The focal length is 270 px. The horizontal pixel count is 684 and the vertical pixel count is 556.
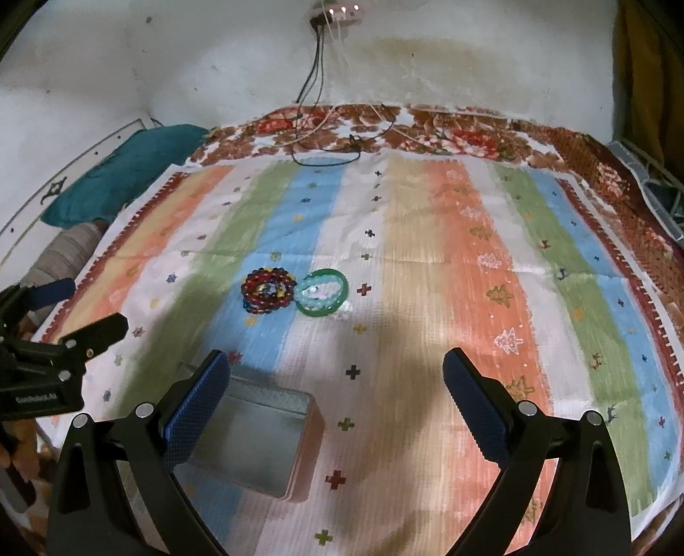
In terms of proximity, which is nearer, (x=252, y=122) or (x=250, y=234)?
(x=250, y=234)

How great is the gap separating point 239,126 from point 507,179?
0.96 m

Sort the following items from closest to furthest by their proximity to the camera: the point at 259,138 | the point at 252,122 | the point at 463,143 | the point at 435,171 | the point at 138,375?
the point at 138,375, the point at 435,171, the point at 463,143, the point at 259,138, the point at 252,122

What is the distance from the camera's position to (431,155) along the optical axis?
2.160 ft

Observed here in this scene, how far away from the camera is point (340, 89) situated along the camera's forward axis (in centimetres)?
80.5

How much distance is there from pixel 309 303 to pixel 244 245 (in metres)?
0.19

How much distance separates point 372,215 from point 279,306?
0.23 m

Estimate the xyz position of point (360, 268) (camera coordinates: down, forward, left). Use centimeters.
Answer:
(-1.4, 38.2, -2.6)

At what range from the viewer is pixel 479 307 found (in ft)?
1.04

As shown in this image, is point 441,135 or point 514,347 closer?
point 514,347

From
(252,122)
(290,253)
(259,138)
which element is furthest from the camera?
(252,122)

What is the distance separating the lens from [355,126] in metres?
0.79

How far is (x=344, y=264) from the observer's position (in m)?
0.39

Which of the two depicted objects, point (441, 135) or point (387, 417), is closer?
point (387, 417)

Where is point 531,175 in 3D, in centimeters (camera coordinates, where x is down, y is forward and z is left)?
(-27.9, 56.5, -51.6)

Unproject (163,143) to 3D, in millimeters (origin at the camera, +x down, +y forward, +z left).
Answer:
(-501, 751, 660)

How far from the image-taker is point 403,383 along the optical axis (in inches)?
10.25

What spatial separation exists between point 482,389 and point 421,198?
0.48 metres

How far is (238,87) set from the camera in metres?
0.82

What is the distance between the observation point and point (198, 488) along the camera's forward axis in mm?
180

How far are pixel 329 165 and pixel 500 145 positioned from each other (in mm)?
530

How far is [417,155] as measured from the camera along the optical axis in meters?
0.66

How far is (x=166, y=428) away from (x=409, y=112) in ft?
3.14
